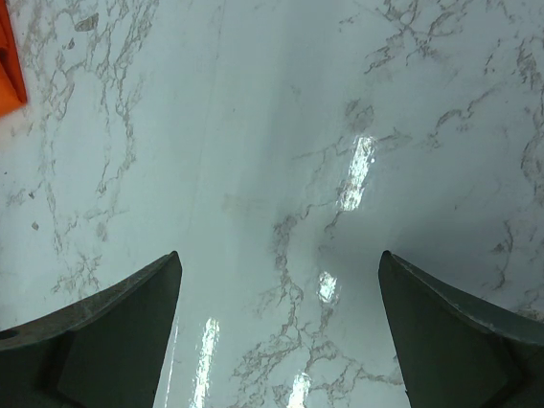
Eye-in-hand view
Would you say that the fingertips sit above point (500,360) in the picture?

Yes.

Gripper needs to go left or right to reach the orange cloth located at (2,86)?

Left.

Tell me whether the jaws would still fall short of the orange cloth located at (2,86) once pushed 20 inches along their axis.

No.

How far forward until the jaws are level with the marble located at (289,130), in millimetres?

Roughly 57 millimetres.

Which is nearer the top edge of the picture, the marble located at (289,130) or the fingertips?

The marble located at (289,130).

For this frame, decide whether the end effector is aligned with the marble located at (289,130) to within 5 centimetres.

Yes.

